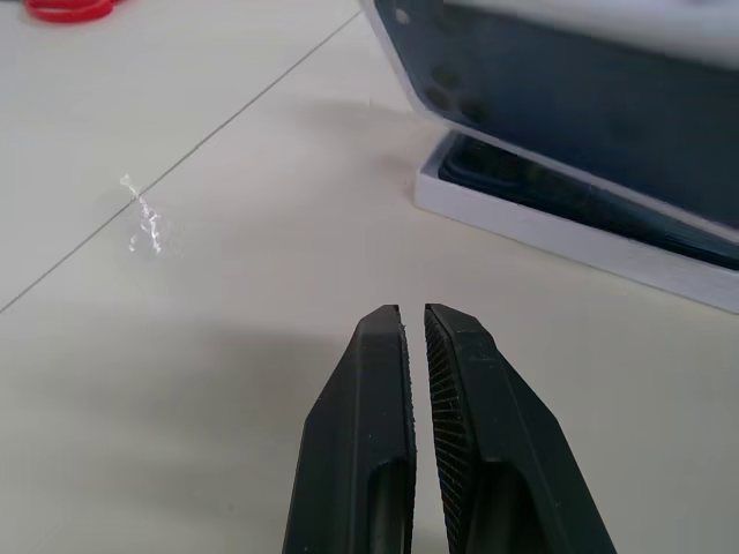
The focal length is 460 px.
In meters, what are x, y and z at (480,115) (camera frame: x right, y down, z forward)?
(0.043, -0.063, 0.176)

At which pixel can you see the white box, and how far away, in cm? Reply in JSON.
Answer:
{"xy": [554, 237], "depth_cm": 19.2}

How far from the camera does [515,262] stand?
0.638ft

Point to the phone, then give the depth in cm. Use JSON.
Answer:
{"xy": [577, 202], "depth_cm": 18.7}

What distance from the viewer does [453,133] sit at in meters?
0.220

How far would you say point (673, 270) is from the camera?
174 mm

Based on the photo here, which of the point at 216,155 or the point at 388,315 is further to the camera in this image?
the point at 216,155

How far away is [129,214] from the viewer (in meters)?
0.223

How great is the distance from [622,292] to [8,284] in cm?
26.2

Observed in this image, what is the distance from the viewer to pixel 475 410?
64 mm

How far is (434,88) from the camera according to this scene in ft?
0.567

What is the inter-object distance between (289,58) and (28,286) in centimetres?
21.1

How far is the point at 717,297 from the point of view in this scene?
0.173 metres

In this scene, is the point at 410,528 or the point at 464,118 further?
the point at 464,118

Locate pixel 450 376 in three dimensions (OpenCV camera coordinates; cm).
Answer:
(1.3, 1.5, 7.1)

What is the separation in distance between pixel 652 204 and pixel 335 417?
0.157 m

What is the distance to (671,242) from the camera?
17.1 centimetres
